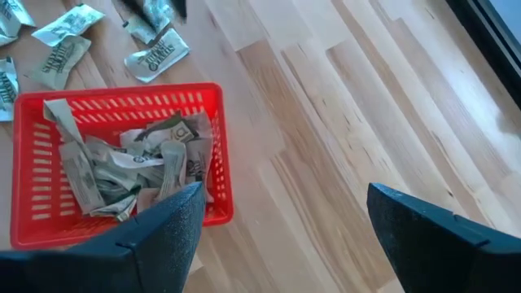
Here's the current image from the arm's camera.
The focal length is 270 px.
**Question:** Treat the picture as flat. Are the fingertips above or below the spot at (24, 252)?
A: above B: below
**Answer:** A

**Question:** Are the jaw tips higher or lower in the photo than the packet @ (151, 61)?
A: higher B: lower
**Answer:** B

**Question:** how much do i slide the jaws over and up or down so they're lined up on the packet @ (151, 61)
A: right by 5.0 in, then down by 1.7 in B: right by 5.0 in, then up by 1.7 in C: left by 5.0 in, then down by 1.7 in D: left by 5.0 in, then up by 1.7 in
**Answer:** D

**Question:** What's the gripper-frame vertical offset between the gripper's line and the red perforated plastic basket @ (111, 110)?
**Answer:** Up by 0.2 in.

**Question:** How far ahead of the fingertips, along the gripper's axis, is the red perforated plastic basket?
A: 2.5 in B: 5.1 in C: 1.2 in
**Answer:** B

